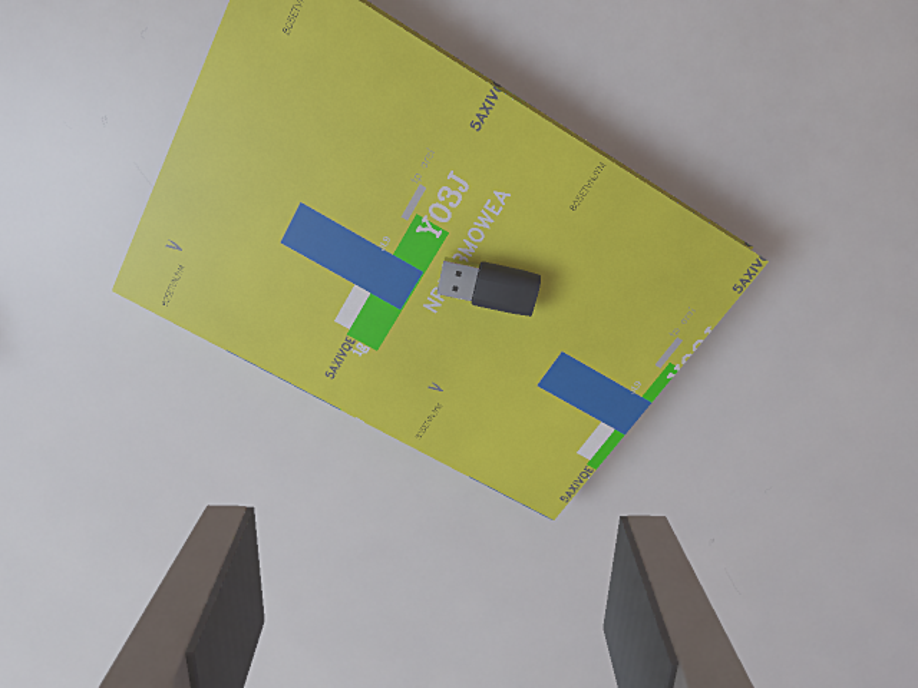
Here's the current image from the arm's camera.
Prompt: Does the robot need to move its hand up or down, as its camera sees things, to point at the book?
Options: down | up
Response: up

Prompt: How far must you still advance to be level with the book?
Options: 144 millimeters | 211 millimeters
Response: 144 millimeters

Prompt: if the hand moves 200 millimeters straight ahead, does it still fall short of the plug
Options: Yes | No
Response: No

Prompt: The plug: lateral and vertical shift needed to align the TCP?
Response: right: 15 millimeters, up: 1 millimeter

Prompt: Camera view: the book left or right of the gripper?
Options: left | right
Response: left

